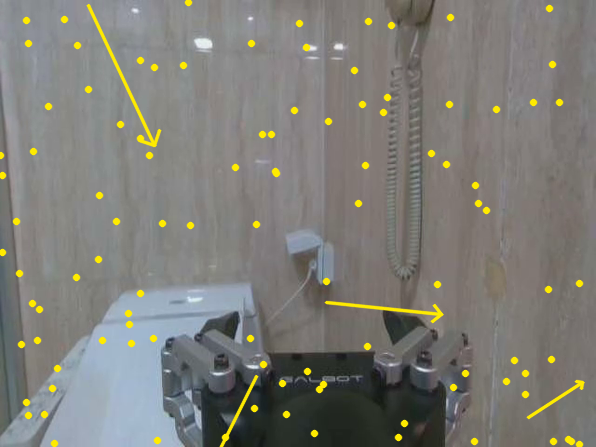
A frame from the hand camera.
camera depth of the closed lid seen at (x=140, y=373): 66.2 cm
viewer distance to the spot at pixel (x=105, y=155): 103.3 cm
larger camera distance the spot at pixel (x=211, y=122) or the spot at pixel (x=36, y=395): The spot at pixel (x=211, y=122)
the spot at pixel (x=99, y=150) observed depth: 103.0 cm
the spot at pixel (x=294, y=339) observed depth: 115.2 cm
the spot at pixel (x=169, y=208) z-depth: 107.4 cm
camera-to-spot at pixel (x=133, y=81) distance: 102.9 cm
